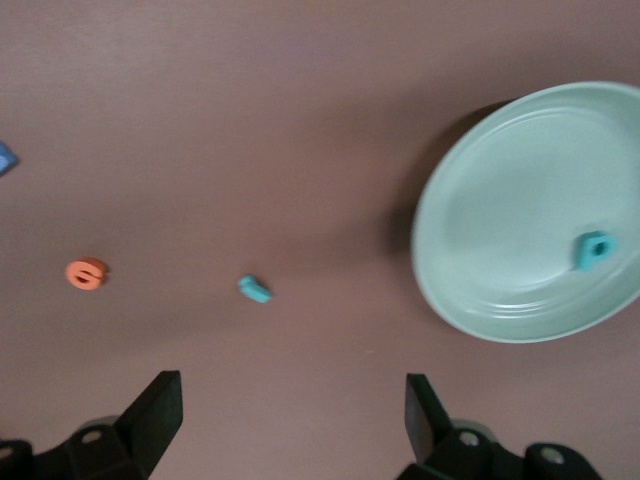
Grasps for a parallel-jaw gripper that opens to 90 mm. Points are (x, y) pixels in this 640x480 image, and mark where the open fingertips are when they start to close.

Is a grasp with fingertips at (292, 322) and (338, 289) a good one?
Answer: No

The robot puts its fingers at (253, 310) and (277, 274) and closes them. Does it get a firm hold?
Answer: Yes

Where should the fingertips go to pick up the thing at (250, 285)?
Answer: [[243, 299], [268, 275]]

